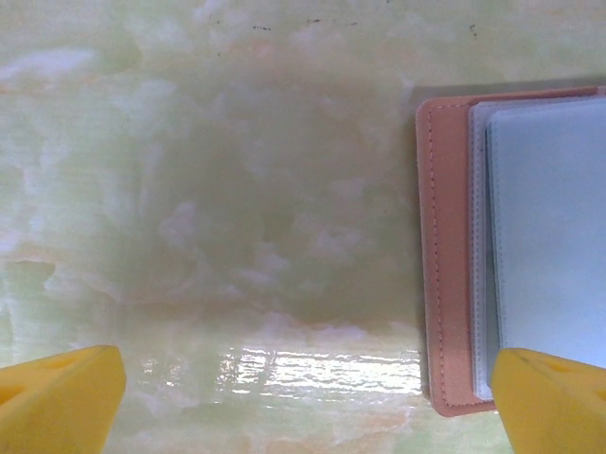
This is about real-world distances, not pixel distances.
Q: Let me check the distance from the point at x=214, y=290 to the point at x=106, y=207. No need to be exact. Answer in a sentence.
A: Taking depth into account, the point at x=214, y=290 and the point at x=106, y=207 are 4cm apart.
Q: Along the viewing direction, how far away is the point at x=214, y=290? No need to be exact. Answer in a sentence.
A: The depth of the point at x=214, y=290 is 12cm.
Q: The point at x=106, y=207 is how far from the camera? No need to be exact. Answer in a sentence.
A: In camera coordinates, the point at x=106, y=207 has a depth of 12cm.
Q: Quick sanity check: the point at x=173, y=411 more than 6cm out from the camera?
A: yes
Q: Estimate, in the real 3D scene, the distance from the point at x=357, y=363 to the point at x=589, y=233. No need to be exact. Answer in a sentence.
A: The Euclidean distance from the point at x=357, y=363 to the point at x=589, y=233 measures 9cm.
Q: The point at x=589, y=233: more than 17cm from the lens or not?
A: no
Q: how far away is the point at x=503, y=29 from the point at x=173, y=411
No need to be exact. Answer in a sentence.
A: distance from the point at x=173, y=411 to the point at x=503, y=29 is roughly 17cm
